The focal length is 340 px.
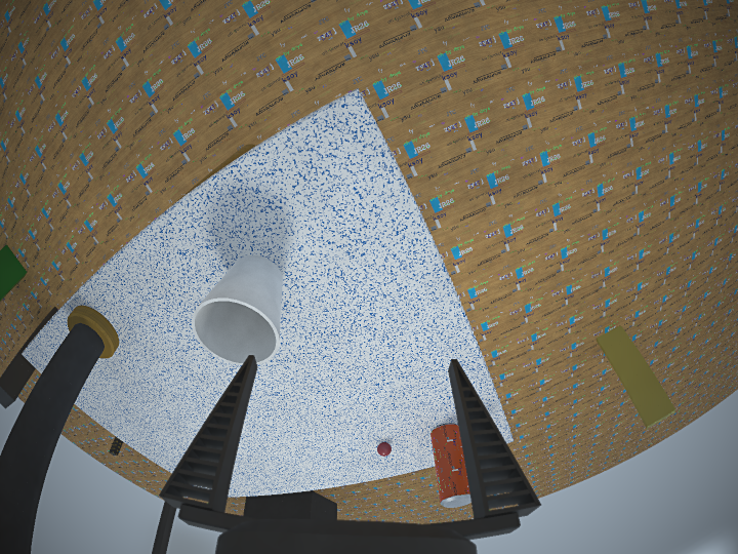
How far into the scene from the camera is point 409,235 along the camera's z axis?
32.2cm

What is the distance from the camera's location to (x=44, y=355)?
0.436m

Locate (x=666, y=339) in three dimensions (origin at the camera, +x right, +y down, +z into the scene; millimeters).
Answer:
(2154, 449, 1799)

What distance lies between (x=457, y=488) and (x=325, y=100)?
1.111 meters

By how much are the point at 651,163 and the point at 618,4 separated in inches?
28.00

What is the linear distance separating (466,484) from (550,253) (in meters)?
1.240

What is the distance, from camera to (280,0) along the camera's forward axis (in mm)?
820

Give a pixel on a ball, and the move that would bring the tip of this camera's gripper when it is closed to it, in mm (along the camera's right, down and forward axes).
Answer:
(383,448), offset (32, 248, 375)

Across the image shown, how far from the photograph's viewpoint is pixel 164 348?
0.409 meters

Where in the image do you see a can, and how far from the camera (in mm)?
(450, 466), 448 mm

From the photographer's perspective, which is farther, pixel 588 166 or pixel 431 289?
pixel 588 166

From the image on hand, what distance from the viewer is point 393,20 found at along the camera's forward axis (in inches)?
34.45

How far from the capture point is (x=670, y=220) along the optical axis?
4.170ft

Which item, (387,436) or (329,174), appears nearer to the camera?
(329,174)

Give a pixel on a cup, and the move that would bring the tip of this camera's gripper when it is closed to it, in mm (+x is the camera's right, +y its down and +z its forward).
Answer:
[239, 322], offset (-123, 6, 177)

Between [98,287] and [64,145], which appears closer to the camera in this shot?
[98,287]

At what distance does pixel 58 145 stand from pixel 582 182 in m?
2.267

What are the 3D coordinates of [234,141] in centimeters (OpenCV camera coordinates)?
(-47.8, -48.2, 109.0)

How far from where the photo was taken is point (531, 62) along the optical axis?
36.81 inches

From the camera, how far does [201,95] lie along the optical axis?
0.984 meters
